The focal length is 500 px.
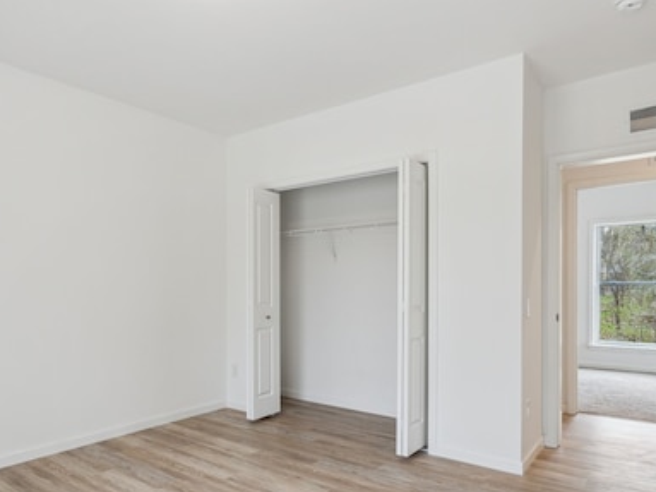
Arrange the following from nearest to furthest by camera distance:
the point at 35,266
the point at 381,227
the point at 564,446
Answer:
the point at 35,266, the point at 564,446, the point at 381,227

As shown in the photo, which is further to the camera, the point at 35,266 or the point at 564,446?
the point at 564,446

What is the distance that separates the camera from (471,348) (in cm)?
353

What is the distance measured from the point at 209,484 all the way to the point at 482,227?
2.43 m

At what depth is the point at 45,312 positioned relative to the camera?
328 centimetres

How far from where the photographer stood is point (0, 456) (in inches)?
115

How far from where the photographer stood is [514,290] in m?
3.40

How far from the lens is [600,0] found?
2.94 meters

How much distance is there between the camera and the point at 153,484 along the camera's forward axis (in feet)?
9.27

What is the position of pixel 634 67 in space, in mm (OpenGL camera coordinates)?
(2009, 1165, -3817)

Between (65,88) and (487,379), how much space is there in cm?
360

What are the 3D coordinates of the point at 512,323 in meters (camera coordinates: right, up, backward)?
(1.17, -0.51, -3.40)

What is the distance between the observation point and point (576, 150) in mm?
3981

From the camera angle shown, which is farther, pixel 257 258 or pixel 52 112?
pixel 257 258

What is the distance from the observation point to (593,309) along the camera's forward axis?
8234 mm

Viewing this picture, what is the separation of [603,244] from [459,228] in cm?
571

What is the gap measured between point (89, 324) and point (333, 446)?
2.06m

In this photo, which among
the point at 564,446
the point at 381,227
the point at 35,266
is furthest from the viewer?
the point at 381,227

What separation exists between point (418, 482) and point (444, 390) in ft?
2.38

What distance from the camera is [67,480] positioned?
2.80m

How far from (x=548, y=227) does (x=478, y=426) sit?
1.60 m

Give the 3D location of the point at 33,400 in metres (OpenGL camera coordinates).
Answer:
(-2.04, -1.06, -3.16)
